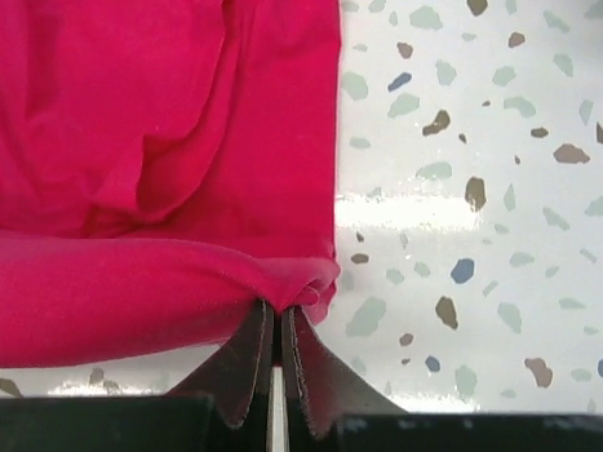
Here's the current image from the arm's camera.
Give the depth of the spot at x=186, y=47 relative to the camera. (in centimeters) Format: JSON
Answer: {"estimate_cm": 30.0}
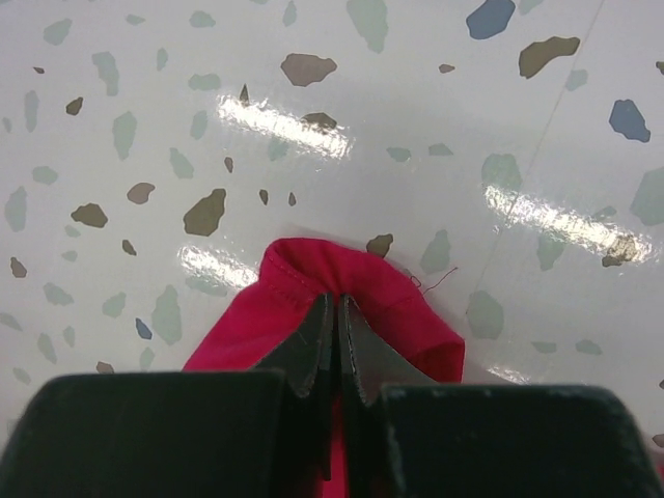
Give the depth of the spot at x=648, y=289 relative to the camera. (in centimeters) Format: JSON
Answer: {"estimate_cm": 13.7}
